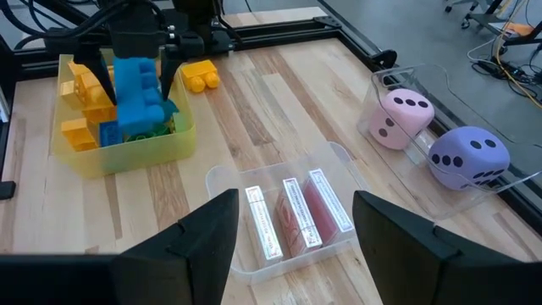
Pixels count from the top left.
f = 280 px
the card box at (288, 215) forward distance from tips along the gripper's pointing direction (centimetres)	20.5
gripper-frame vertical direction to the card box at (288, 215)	down
